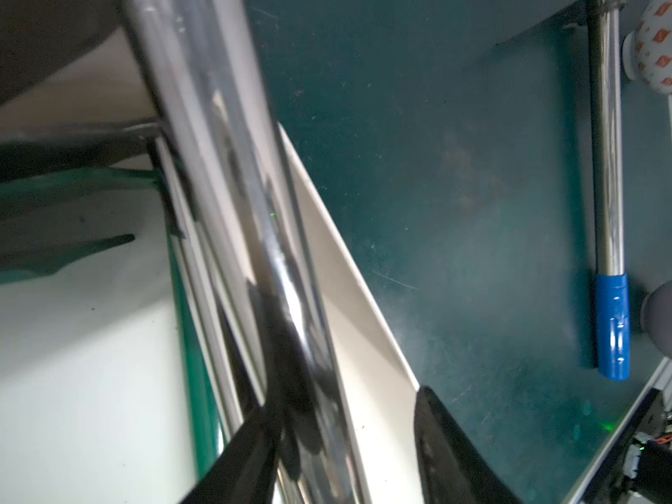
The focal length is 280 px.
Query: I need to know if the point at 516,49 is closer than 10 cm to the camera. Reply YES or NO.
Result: NO.
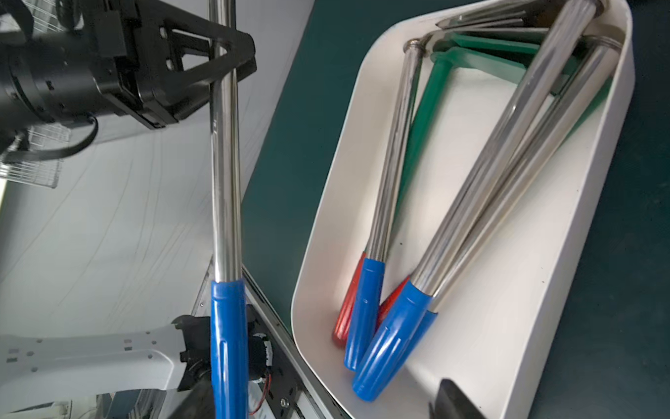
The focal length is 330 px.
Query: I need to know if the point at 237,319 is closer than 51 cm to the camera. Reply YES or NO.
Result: YES.
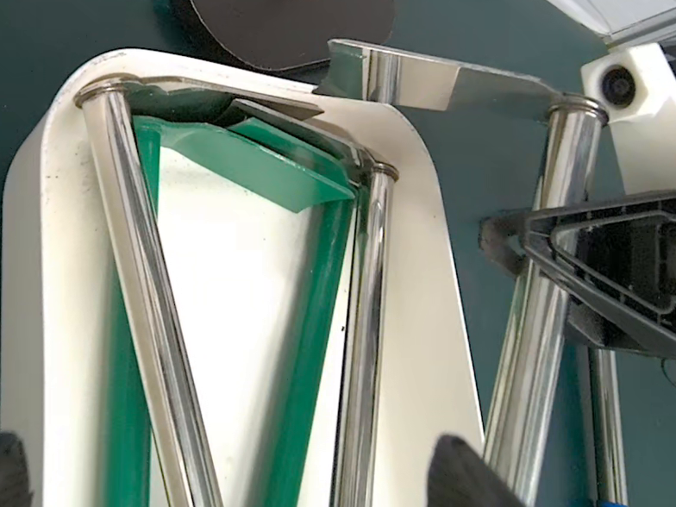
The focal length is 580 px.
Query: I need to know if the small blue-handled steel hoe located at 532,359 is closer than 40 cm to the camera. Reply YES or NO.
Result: YES.
